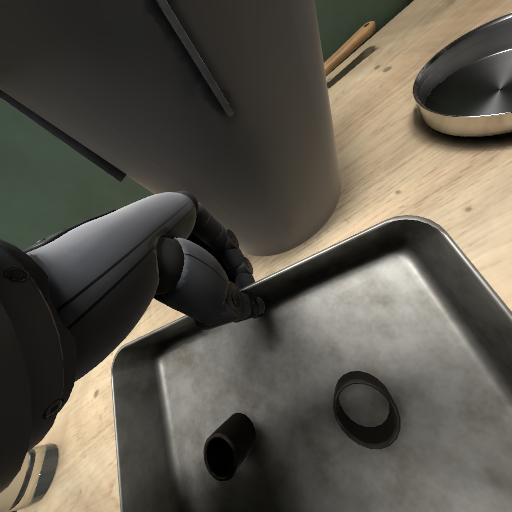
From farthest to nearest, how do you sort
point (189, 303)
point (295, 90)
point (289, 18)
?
1. point (295, 90)
2. point (289, 18)
3. point (189, 303)

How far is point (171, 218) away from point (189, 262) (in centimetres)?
2.5

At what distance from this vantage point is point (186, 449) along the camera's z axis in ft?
0.600

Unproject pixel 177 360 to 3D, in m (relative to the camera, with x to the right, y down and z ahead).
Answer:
(-0.079, 0.105, 0.207)

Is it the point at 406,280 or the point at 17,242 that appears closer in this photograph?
the point at 406,280

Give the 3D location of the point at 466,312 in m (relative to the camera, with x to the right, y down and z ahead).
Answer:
(0.123, 0.033, 0.120)

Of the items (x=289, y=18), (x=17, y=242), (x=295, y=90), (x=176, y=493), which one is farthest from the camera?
(x=17, y=242)

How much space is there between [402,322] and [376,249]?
54 mm

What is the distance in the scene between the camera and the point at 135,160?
14.6 centimetres

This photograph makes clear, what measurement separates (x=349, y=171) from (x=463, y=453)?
28.3cm

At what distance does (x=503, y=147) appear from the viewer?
20.2 centimetres

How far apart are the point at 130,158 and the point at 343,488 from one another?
26.6 cm

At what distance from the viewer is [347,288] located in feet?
0.526

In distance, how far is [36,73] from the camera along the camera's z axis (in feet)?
0.326

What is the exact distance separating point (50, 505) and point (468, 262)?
56.0cm

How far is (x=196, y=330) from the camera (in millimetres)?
205

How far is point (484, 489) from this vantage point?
11.2cm

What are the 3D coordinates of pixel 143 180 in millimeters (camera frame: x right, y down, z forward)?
(-94, -63, 172)

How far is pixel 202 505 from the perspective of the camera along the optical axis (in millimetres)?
167

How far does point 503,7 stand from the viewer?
27.3cm

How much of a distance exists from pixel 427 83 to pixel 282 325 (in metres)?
0.336

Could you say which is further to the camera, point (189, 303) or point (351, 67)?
point (351, 67)

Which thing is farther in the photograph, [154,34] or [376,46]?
[376,46]
